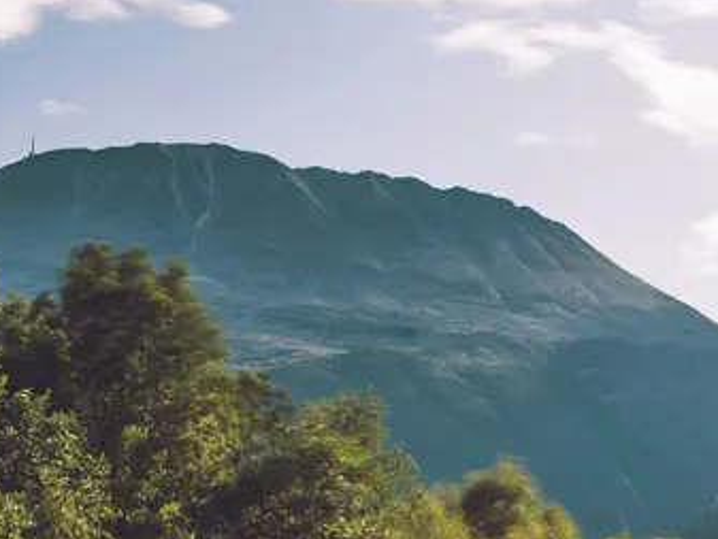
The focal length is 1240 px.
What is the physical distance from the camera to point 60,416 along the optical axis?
41.1 meters

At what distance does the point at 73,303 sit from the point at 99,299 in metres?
1.16

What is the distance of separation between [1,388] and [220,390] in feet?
38.3

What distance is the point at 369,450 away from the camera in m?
51.2

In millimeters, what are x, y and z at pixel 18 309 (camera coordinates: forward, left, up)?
(48911, 13819, -1666)

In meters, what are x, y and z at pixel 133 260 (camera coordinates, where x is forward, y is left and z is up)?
(49.79, 9.25, 0.33)

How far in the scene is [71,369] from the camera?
4750cm

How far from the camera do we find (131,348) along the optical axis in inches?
1896

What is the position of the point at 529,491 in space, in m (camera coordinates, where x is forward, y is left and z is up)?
(66.47, -8.64, -11.53)

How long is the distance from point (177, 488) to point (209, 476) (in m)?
1.32

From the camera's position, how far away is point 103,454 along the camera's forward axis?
4506 centimetres

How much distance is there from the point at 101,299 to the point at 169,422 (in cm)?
602

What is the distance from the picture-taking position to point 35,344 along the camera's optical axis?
47477 mm

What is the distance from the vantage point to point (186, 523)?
44399mm

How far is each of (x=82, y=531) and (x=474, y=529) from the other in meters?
24.6

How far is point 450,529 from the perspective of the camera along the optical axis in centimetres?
5064

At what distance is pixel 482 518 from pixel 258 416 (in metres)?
13.6

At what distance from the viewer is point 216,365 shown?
49.6 metres
